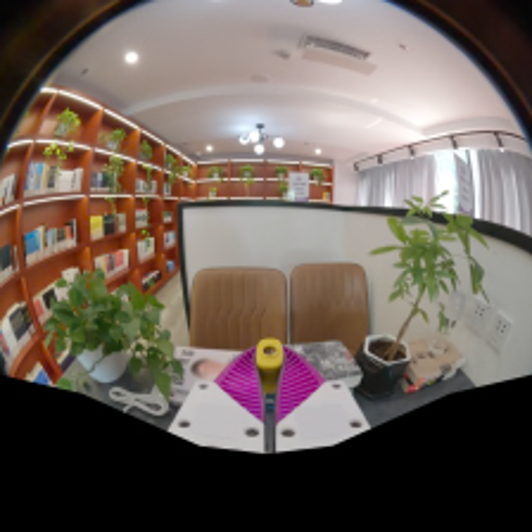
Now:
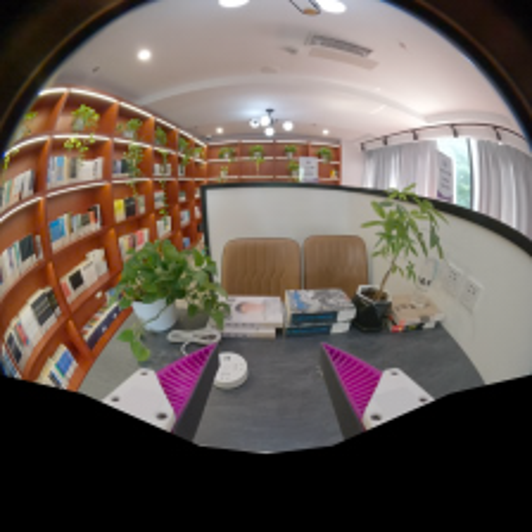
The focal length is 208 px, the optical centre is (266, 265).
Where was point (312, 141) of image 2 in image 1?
[303, 161]
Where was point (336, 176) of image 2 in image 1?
[327, 198]
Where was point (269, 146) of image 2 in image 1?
[259, 166]
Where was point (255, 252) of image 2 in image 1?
[230, 285]
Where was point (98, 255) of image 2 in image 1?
[72, 274]
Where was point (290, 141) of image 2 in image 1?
[281, 161]
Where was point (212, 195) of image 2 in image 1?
[189, 215]
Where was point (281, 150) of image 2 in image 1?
[272, 171]
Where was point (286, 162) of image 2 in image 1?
[276, 184]
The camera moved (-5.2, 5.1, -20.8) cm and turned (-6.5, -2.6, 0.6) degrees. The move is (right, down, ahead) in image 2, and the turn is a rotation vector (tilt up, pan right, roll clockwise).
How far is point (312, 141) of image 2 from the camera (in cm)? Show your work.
Match in image 1: (303, 161)
Lens distortion: too large to triangulate
Depth ~ 415.0 cm
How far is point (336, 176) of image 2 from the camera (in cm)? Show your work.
Match in image 1: (327, 198)
Lens distortion: too large to triangulate
Depth ~ 443.9 cm
